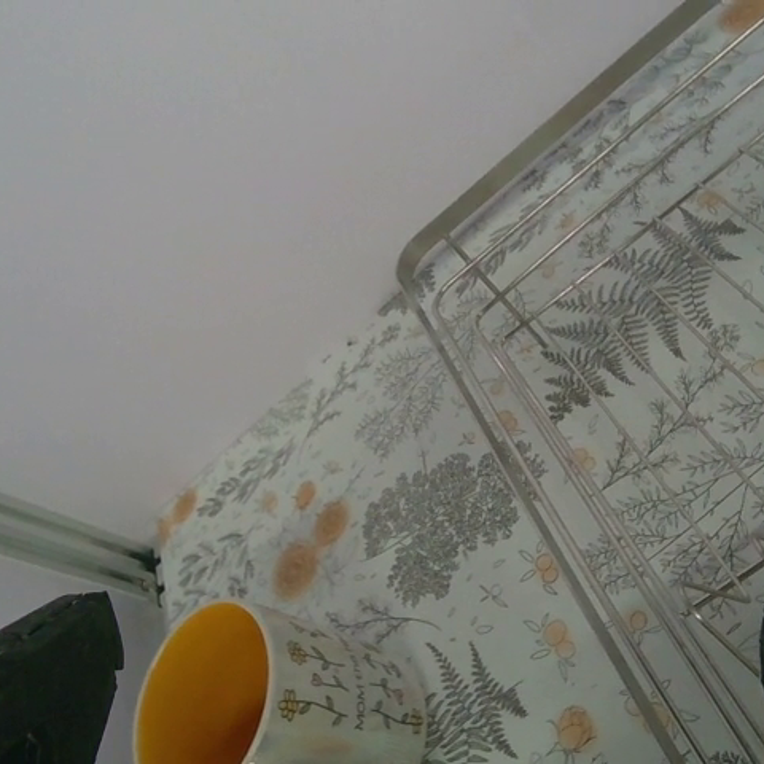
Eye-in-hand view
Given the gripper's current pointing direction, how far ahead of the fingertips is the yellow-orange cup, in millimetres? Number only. 132
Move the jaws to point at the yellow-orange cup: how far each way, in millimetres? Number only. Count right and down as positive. -50, 177
